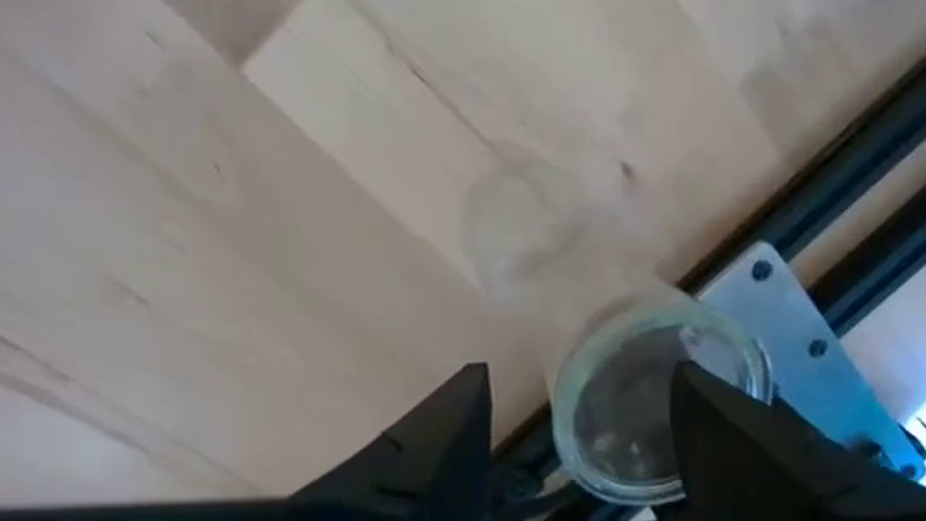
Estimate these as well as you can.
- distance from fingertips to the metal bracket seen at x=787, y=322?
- about 7.0 inches
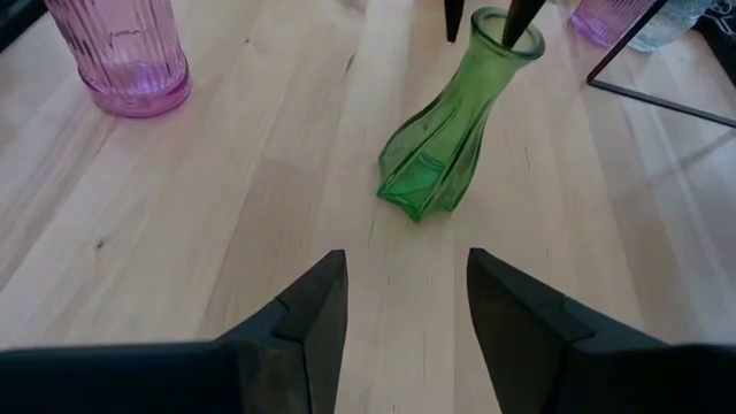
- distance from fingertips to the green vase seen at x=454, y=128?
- about 4.7 inches
